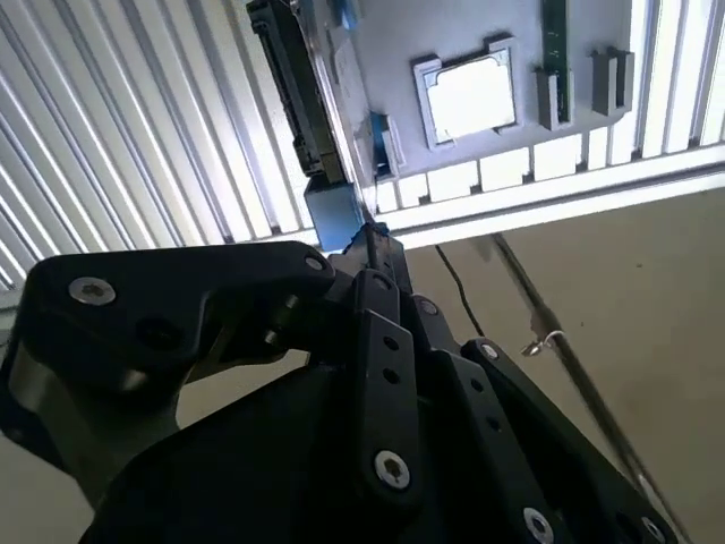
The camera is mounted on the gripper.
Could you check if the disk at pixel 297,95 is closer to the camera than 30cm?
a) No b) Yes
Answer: b)
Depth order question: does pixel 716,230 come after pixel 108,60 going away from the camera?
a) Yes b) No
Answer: a)
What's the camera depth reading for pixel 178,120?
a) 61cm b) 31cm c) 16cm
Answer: b)
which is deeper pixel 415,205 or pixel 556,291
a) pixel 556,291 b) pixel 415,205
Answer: a)
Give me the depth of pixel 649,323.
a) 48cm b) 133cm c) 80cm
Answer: b)
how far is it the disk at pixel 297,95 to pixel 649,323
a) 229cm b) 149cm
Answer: b)
